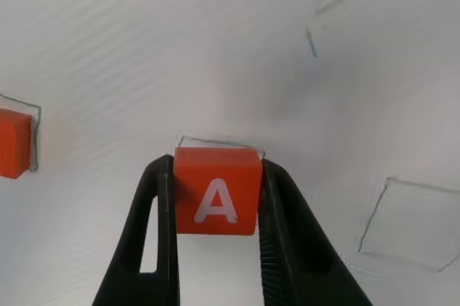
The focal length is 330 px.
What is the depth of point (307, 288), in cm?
7.4
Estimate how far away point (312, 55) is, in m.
0.141
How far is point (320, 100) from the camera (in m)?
0.150
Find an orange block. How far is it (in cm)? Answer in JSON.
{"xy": [217, 173], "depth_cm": 11.0}
